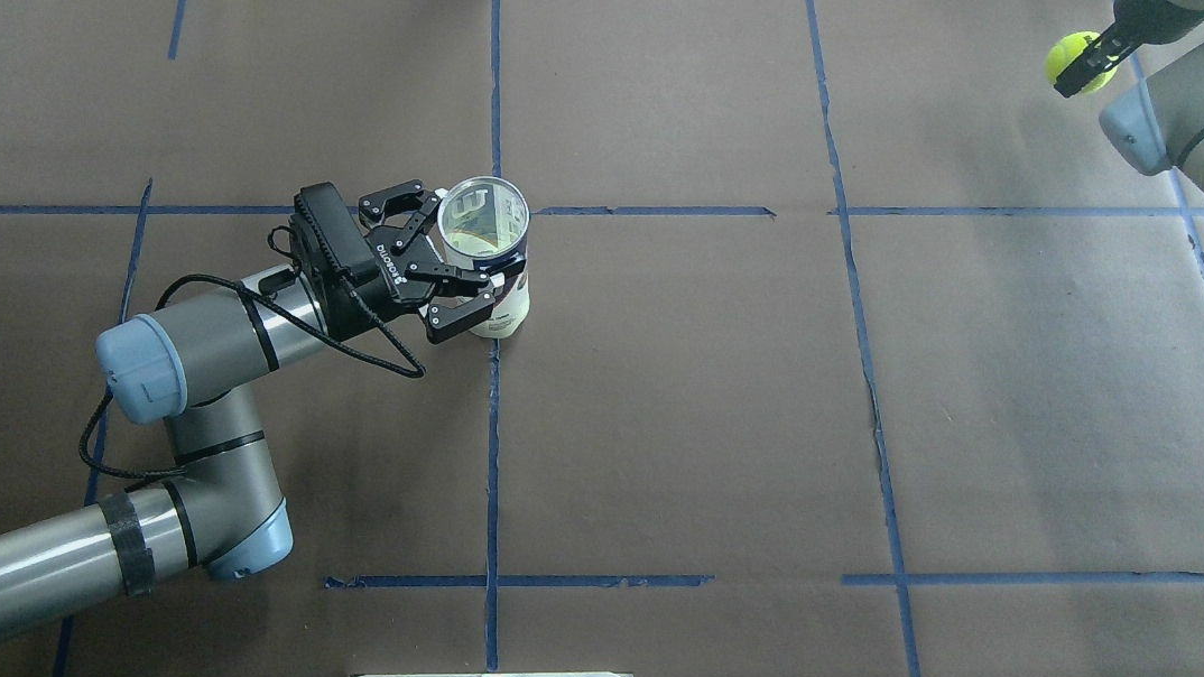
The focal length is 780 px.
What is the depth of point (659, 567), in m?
0.762
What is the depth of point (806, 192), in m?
0.907
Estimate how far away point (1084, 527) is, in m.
0.784
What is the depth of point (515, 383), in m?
0.825
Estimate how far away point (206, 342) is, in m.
0.559
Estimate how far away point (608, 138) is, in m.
0.934
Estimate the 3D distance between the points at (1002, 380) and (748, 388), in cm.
27.0
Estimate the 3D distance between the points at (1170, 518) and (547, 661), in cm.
64.2
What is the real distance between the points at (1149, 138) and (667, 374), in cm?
46.0
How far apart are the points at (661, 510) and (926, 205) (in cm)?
47.1
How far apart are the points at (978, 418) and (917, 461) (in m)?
0.087
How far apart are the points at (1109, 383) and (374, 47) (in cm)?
91.1
